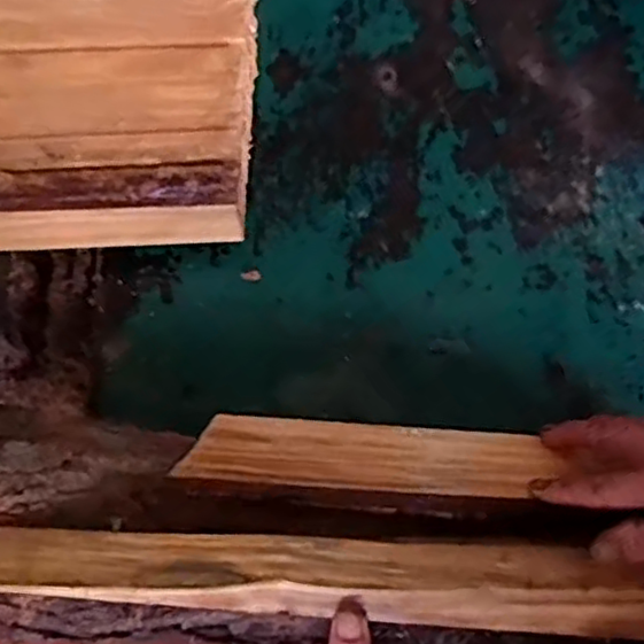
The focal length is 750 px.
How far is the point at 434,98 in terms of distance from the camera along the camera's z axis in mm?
599

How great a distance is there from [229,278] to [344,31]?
22.1 centimetres

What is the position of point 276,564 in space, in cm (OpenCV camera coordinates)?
(-2.6, 13.8, 41.3)

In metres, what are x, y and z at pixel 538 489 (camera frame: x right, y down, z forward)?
(0.131, 0.102, 0.446)

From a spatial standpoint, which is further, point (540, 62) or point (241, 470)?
point (540, 62)

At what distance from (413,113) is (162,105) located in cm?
19.9

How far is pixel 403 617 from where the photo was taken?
0.410 m

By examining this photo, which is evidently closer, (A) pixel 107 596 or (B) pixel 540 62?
(A) pixel 107 596

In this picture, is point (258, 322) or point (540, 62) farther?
point (540, 62)

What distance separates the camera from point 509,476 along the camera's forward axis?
1.510 feet

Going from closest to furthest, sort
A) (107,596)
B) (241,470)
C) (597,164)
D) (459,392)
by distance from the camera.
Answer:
1. (107,596)
2. (241,470)
3. (459,392)
4. (597,164)

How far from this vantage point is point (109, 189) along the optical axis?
0.476 m

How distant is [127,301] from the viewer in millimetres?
554

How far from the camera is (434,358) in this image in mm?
534

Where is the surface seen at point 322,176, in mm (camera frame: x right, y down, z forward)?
(0, -106, 582)

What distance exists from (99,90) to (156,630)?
336mm

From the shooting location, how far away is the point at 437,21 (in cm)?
61.8

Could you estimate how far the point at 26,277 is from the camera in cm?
55.1

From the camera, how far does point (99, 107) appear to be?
49.2 centimetres

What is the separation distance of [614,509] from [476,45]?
0.376m

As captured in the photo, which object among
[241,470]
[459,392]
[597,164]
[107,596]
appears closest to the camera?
[107,596]

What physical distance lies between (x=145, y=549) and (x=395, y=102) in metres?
0.378

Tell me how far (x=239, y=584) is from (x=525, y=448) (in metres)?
0.201
